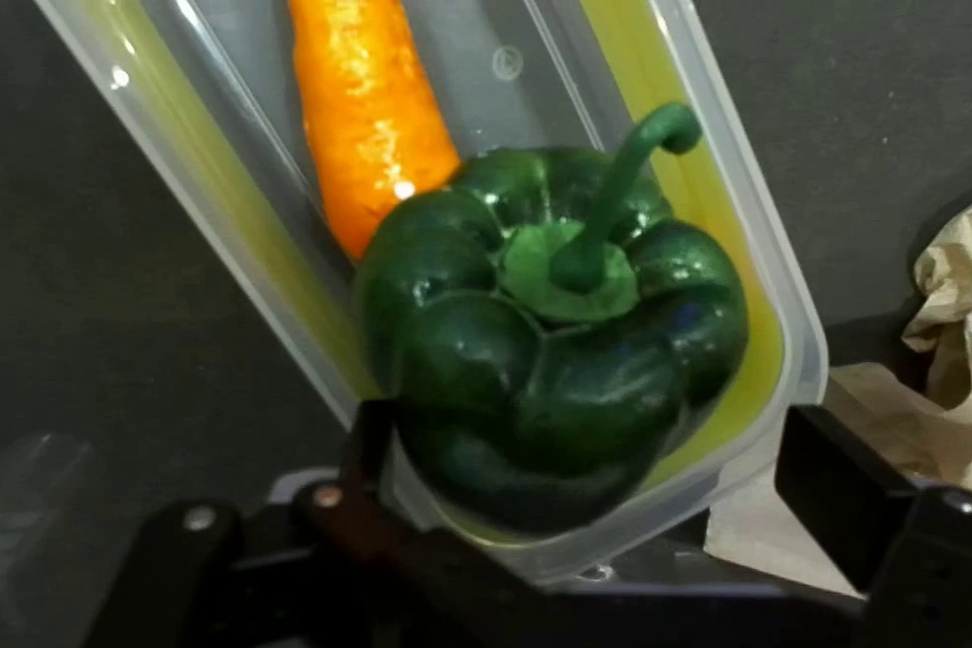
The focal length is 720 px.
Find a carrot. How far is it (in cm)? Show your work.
Position in the image: (369, 108)
Edge pixels: (305, 134), (435, 102)
Apparent size = √((435 - 305)² + (134 - 102)²) = 134 px
True size ≈ 3.4 cm
Distance from the camera = focal length × true size / apparent size = 720 × 3.4 / 134 = 18.3 cm
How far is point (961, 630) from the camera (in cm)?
8.1
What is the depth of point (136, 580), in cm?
9.4
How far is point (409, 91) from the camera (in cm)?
18.0
